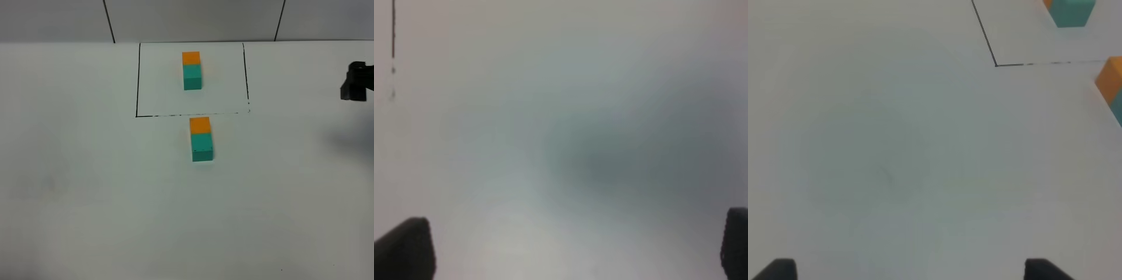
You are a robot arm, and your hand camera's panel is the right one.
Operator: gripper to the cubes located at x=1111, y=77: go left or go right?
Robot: right
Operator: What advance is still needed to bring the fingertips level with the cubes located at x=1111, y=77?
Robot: about 0.304 metres
